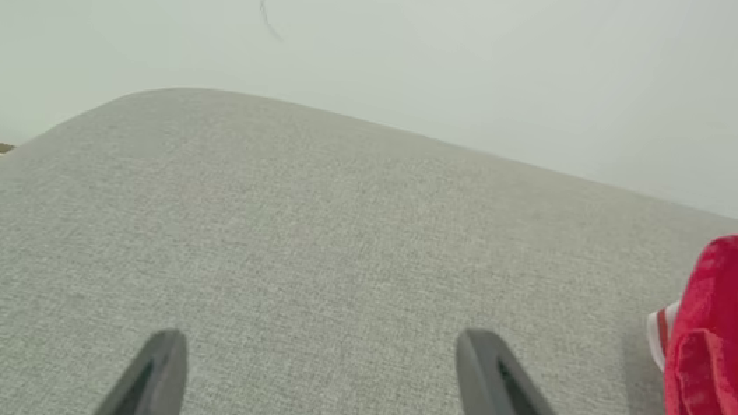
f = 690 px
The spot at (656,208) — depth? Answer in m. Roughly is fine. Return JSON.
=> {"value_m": 0.45}
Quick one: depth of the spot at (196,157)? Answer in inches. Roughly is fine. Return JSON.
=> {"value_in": 15}
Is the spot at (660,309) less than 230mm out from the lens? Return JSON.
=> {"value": false}
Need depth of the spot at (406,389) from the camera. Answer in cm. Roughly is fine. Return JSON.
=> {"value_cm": 25}
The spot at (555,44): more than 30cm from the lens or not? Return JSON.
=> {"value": true}
